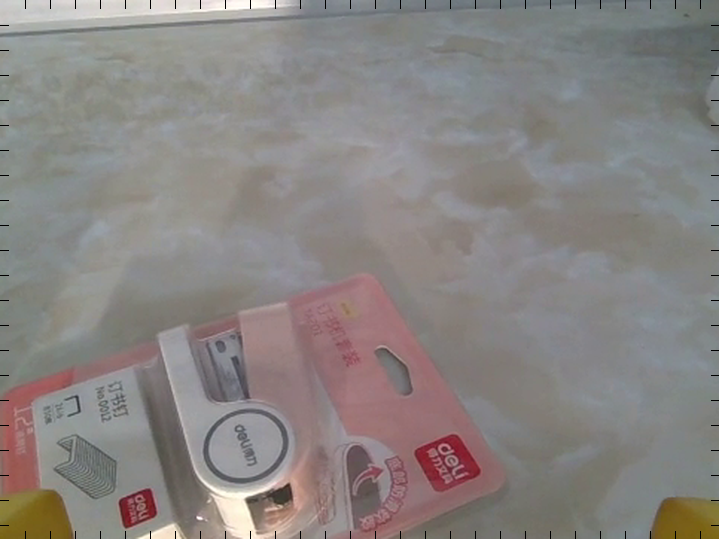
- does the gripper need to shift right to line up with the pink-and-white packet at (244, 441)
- No
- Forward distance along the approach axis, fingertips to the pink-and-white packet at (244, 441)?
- About 4.9 centimetres
